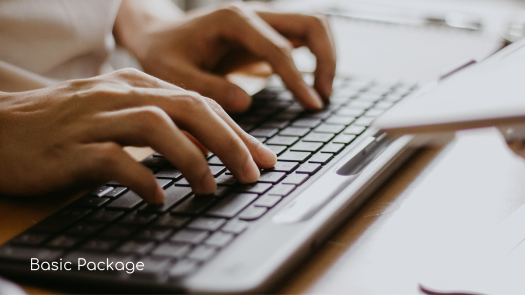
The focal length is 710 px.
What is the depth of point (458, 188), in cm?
42.0
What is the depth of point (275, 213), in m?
0.346
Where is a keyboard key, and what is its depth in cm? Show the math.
Position in the image: (61, 219)
Edges: (33, 230), (91, 209)
Span in the image = √((91 - 33)² + (230 - 209)²) = 62 px
True span ≈ 3.1 cm
Depth = focal length × true span / span in the image = 710 × 3.1 / 62 = 35.5 cm
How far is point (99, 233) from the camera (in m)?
0.341
